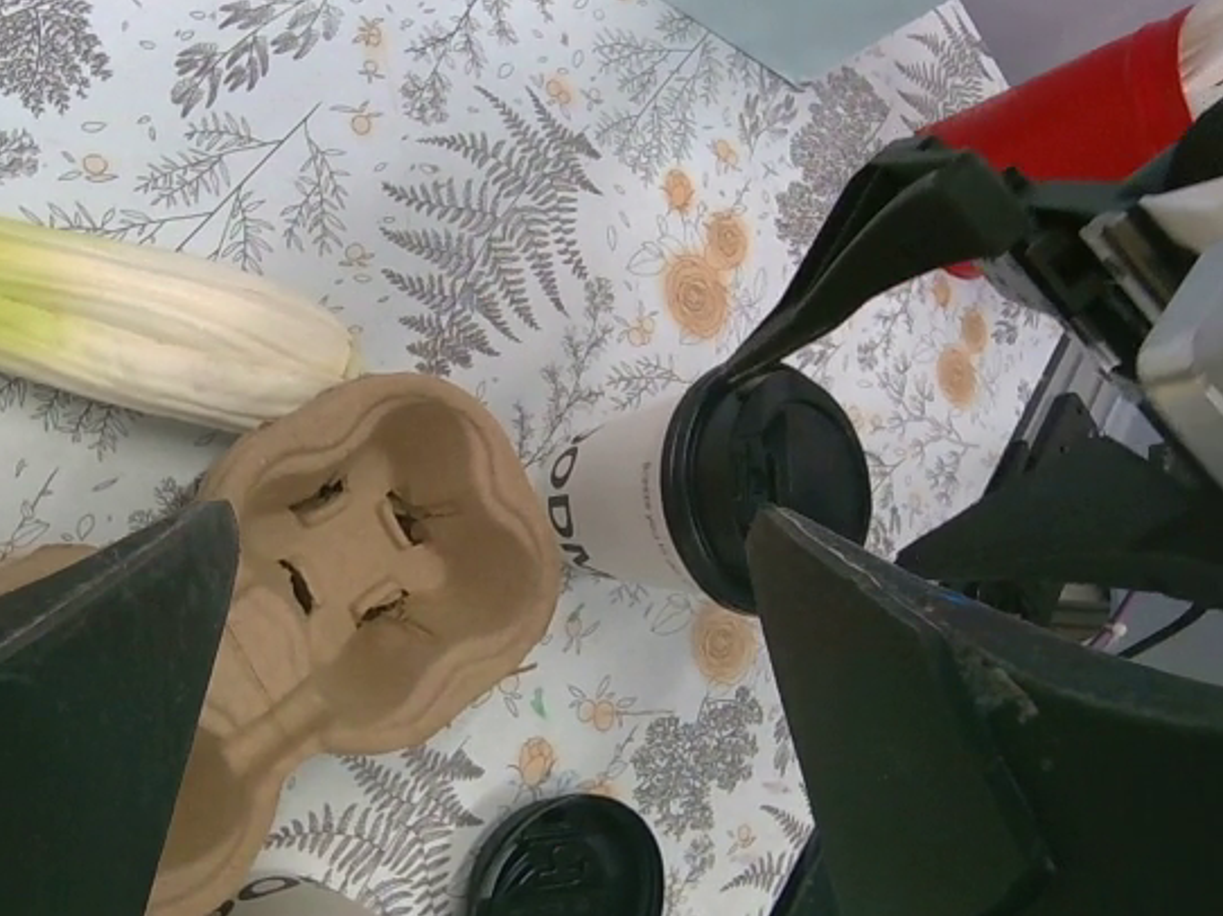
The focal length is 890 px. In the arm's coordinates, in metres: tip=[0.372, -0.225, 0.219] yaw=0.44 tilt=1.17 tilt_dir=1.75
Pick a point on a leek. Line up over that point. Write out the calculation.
Leek: pixel (129, 326)
Where the gripper would land: (257, 565)
Offset right in the image ~ -0.042 m
Offset up in the image ~ 0.073 m
Image right, in the arm's axes = (cos(yaw), sin(yaw)) = (cos(0.44), sin(0.44)) = (0.905, 0.426)
Image up, in the arm's axes = (-sin(yaw), cos(yaw)) = (-0.426, 0.905)
Move = offset right * image right + offset up * image up = -0.042 * (0.905, 0.426) + 0.073 * (-0.426, 0.905) = (-0.069, 0.048) m
Target = tip + move = (0.372, -0.225) + (-0.069, 0.048) = (0.303, -0.177) m
Distance to move = sqrt((-0.069)**2 + 0.048**2) = 0.084 m
Lined up before the move (within 0.02 m)? 0.084 >= 0.02, so no
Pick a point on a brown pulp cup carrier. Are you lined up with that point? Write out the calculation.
Brown pulp cup carrier: pixel (396, 589)
Where the gripper would land: (257, 565)
Offset right in the image ~ 0.054 m
Offset up in the image ~ -0.005 m
Image right, in the arm's axes = (cos(yaw), sin(yaw)) = (cos(0.44), sin(0.44)) = (0.905, 0.426)
Image up, in the arm's axes = (-sin(yaw), cos(yaw)) = (-0.426, 0.905)
Move = offset right * image right + offset up * image up = 0.054 * (0.905, 0.426) + (-0.005) * (-0.426, 0.905) = (0.051, 0.018) m
Target = tip + move = (0.372, -0.225) + (0.051, 0.018) = (0.423, -0.207) m
Distance to move = sqrt(0.051**2 + 0.018**2) = 0.054 m
Lined up (within 0.02 m)? 0.054 >= 0.02, so no
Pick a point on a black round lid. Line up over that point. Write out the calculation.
Black round lid: pixel (567, 874)
Where the gripper would land: (257, 565)
Offset right in the image ~ 0.145 m
Offset up in the image ~ -0.117 m
Image right, in the arm's axes = (cos(yaw), sin(yaw)) = (cos(0.44), sin(0.44)) = (0.905, 0.426)
Image up, in the arm's axes = (-sin(yaw), cos(yaw)) = (-0.426, 0.905)
Move = offset right * image right + offset up * image up = 0.145 * (0.905, 0.426) + (-0.117) * (-0.426, 0.905) = (0.181, -0.044) m
Target = tip + move = (0.372, -0.225) + (0.181, -0.044) = (0.553, -0.269) m
Distance to move = sqrt(0.181**2 + (-0.044)**2) = 0.186 m
Lined up before the move (within 0.02 m)? 0.186 >= 0.02, so no
